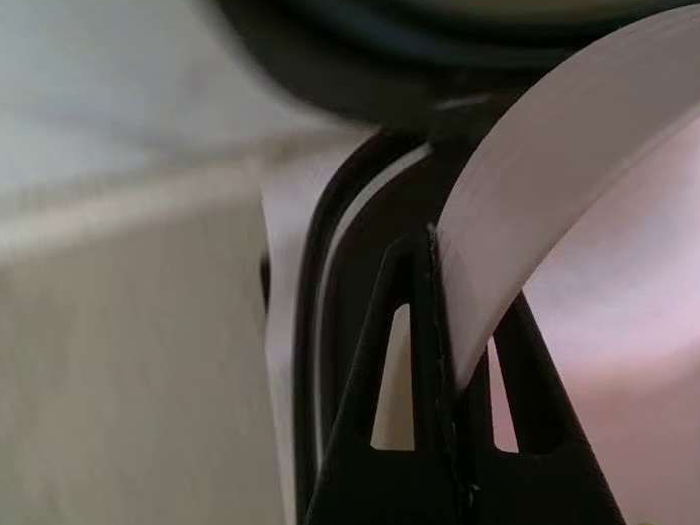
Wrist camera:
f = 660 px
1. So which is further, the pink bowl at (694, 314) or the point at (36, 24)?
Comparing the pink bowl at (694, 314) with the point at (36, 24), the object at greater depth is the point at (36, 24).
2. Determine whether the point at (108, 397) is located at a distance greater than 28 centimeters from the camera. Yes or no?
Yes
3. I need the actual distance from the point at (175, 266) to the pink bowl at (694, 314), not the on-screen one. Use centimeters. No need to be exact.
The direct distance between the point at (175, 266) and the pink bowl at (694, 314) works out to 38 centimeters.
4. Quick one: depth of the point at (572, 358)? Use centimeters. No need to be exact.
In camera coordinates, the point at (572, 358) has a depth of 17 centimeters.
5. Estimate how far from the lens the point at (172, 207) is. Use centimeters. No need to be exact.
The point at (172, 207) sits 45 centimeters from the camera.
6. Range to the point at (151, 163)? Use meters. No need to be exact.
Seen from the camera, the point at (151, 163) lies at a depth of 0.41 meters.
